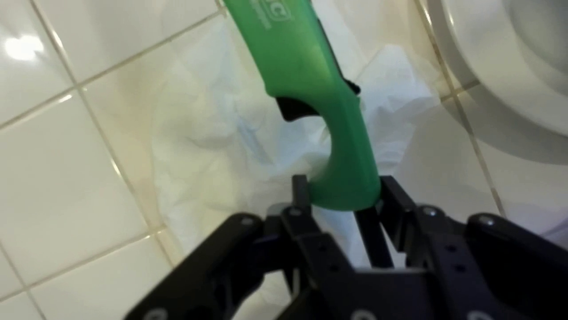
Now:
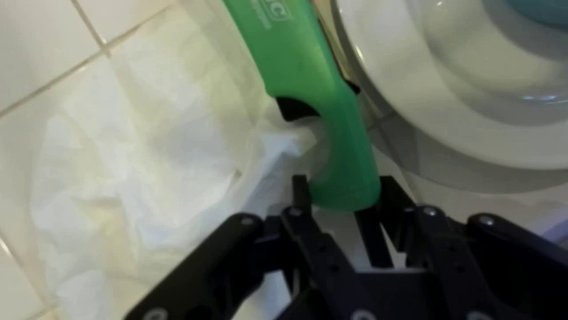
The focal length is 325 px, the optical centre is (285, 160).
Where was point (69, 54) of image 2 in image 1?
[191, 13]
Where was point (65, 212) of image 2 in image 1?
[178, 148]
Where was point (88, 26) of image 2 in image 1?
out of view
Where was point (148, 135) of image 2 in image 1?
[252, 88]
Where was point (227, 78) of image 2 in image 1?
hidden
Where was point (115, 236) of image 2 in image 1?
[217, 173]
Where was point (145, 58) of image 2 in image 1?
hidden
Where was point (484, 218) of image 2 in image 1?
on the gripper
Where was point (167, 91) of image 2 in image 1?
hidden
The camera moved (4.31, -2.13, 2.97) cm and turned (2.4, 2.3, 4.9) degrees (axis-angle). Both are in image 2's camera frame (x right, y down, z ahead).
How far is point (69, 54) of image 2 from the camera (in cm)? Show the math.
In image 1: (191, 13)
Lens distortion: small
Without the rotation = (191, 13) rotated by (-2.4, -2.3, -4.9) degrees = (167, 36)
Parallax in x = 167 - 69 = 98 px
Pixels from centre = 167 - 285 = -118 px
Depth = (focal length × move right - pixels from centre × move ahead) / parallax = (325 × 4.31 - (-118) × 2.97) / 98 = (1400.75 - (-350.46)) / 98 = 1751.21 / 98 = 17.9 cm
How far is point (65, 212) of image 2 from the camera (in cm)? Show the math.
In image 1: (178, 148)
Lens distortion: small
Without the rotation = (178, 148) rotated by (-2.4, -2.3, -4.9) degrees = (163, 171)
Parallax in x = 163 - 65 = 98 px
Pixels from centre = 163 - 285 = -122 px
Depth = (focal length × move right - pixels from centre × move ahead) / parallax = (325 × 4.31 - (-122) × 2.97) / 98 = (1400.75 - (-362.34)) / 98 = 1763.09 / 98 = 18.0 cm
